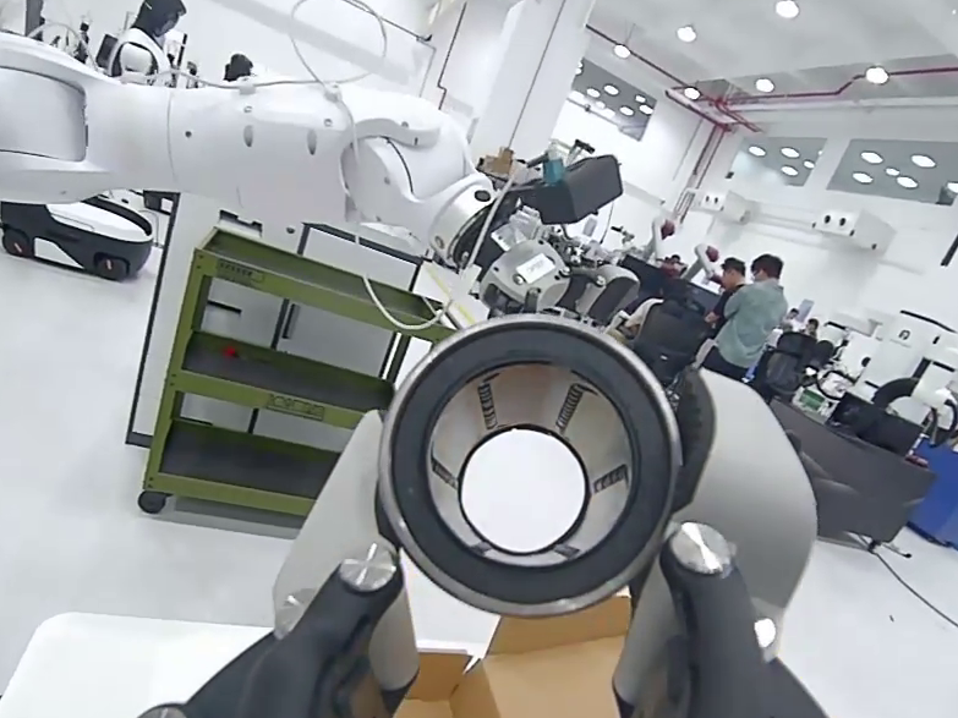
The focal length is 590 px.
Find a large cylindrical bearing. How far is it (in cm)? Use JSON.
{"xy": [618, 529], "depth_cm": 9.7}
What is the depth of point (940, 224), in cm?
558.1
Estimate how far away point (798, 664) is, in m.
2.22
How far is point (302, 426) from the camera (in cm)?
189.7
